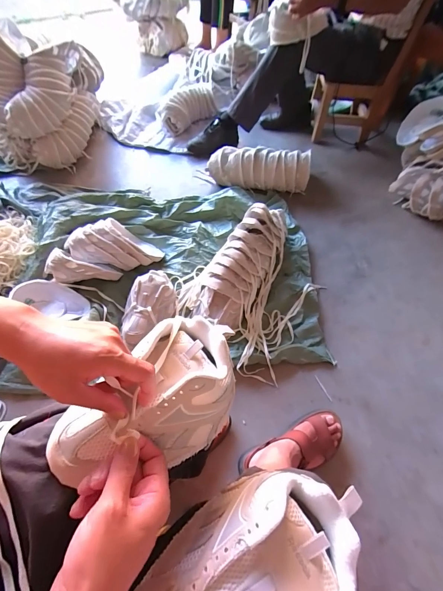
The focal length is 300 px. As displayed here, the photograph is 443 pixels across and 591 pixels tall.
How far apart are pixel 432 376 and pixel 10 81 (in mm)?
1691

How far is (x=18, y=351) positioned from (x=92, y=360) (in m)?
0.070

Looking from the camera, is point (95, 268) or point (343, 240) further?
point (343, 240)

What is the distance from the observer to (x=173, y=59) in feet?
5.445

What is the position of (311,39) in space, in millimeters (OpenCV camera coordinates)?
(310, -877, 1024)

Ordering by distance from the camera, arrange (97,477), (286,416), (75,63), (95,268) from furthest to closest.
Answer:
(75,63) > (95,268) > (286,416) > (97,477)

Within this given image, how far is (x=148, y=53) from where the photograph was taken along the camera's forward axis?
1717 millimetres

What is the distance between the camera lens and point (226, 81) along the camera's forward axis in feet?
5.077

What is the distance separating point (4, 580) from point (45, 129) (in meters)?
1.321

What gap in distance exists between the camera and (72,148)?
49.89 inches

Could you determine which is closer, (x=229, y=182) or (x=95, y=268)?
(x=95, y=268)

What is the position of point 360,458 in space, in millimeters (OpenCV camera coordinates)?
(355, 415, 760)

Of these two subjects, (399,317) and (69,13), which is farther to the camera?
(69,13)

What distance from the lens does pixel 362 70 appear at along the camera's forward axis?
3.712 feet

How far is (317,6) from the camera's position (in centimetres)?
94.2

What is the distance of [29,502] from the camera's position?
0.300 meters

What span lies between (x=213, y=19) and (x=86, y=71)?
768 millimetres

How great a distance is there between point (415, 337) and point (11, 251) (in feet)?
4.267

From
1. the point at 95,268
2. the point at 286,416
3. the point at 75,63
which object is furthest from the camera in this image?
the point at 75,63

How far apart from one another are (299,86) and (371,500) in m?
1.450

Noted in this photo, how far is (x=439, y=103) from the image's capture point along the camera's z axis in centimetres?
105.0

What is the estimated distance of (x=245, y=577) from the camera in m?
0.249

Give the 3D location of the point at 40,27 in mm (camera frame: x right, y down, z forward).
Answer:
(-1171, -1725, 1925)
